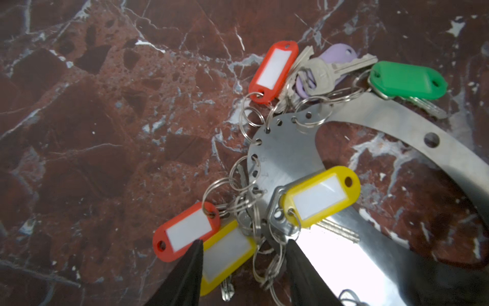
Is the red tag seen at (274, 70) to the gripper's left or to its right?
Right
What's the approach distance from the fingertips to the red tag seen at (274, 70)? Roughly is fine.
7 cm
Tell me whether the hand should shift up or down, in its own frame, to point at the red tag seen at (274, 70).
Up
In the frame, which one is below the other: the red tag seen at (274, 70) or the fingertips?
The fingertips
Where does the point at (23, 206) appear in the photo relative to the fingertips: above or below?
Above
